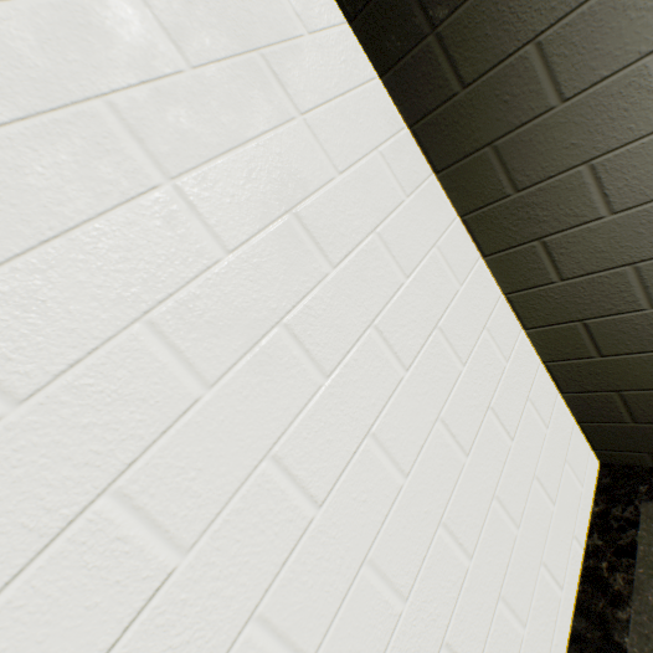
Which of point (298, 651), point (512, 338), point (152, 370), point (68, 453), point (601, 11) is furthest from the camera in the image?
point (512, 338)

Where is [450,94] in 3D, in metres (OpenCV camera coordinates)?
(0.36, -0.66, 1.09)

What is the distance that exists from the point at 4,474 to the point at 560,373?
161 cm

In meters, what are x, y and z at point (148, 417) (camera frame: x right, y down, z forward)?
(-0.28, 0.14, 0.66)

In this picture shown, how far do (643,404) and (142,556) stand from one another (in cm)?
159

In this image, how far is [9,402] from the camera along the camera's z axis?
1.86 ft

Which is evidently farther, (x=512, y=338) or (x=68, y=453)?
(x=512, y=338)

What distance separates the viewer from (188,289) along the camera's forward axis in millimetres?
732

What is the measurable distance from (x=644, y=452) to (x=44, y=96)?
2.07 metres

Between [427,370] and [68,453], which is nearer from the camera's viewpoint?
[68,453]

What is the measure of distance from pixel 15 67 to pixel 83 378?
1.60 ft

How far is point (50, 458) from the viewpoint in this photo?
0.58 m

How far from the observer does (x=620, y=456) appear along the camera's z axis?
1567mm

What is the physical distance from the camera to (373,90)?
45.4 inches

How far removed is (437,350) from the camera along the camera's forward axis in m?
1.13

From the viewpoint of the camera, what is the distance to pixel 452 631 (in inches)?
38.5

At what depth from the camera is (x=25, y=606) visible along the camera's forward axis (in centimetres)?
55

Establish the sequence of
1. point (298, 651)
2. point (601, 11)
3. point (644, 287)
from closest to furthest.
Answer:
point (298, 651)
point (601, 11)
point (644, 287)

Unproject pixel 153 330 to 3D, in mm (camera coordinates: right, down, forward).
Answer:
(-286, 6, 687)

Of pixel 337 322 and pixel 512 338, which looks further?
pixel 512 338

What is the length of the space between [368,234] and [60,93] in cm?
67

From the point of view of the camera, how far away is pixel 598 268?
115 cm

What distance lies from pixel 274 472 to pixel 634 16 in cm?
120
